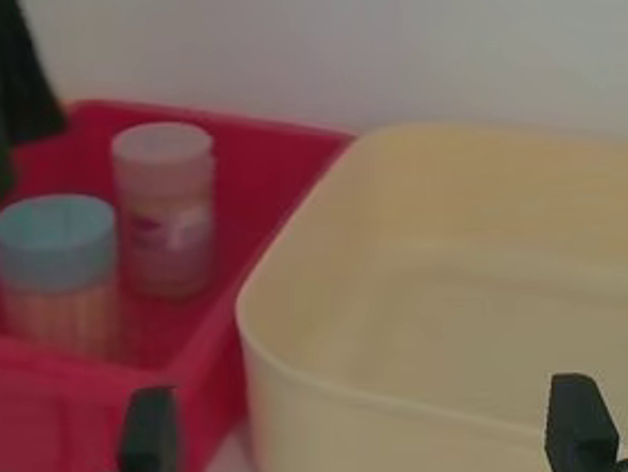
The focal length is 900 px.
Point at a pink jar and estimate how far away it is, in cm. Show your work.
Position in the image: (166, 206)
Edge pixels: (160, 124), (176, 297)
Size in the image = √((176 - 160)² + (297 - 124)²) = 174 px
Real size ≈ 8.9 cm
Depth = focal length · real size / size in the image = 900 · 8.9 / 174 = 46.0 cm
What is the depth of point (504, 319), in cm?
46.0
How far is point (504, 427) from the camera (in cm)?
26.8
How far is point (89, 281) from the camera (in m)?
0.36
